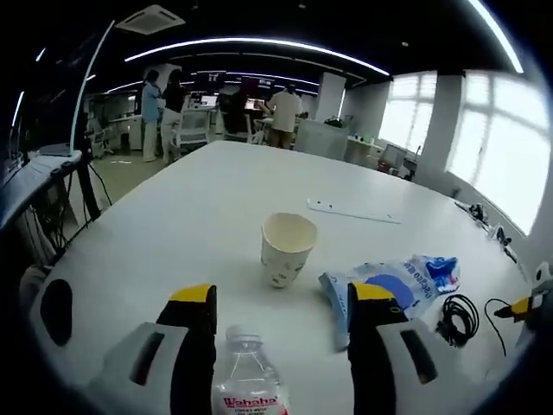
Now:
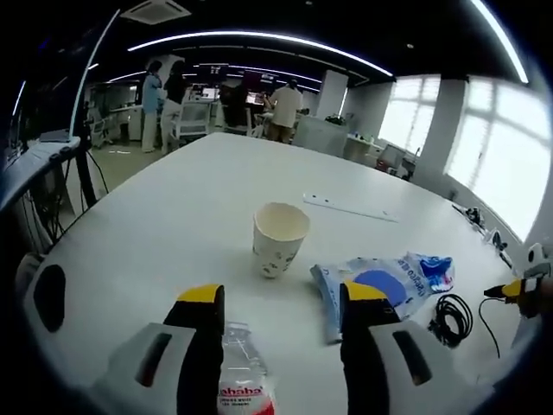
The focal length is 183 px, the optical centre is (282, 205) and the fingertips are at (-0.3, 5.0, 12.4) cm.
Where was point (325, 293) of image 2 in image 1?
[334, 301]
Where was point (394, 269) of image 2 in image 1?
[401, 272]
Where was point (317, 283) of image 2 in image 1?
[326, 290]
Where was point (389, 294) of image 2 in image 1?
[396, 294]
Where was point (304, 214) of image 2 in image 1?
[311, 223]
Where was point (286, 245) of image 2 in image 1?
[295, 256]
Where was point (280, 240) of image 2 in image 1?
[289, 252]
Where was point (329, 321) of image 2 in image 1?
[339, 329]
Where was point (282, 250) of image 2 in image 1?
[290, 260]
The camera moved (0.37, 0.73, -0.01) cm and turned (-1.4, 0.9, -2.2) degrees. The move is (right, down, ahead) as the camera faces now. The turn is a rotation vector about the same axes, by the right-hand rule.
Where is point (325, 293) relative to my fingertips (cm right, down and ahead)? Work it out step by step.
Match in image 1: (334, 301)
Lens distortion: too large to triangulate
Depth ≈ 20.1 cm
Right of the camera ≈ 5.2 cm
Down from the camera ≈ 10.8 cm
From the fingertips = (right, down, depth) − fingertips = (5.2, 10.8, 20.1) − (-0.3, 5.0, 12.4) = (5.5, 5.8, 7.7) cm
Between the fingers? no
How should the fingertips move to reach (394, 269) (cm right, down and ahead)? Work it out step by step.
Match in image 1: (401, 272)
Lens distortion: too large to triangulate
Depth ≈ 26.5 cm
Right of the camera ≈ 19.8 cm
Down from the camera ≈ 11.3 cm
From the fingertips = (right, down, depth) − fingertips = (19.8, 11.3, 26.5) − (-0.3, 5.0, 12.4) = (20.1, 6.3, 14.1) cm
Between the fingers? no
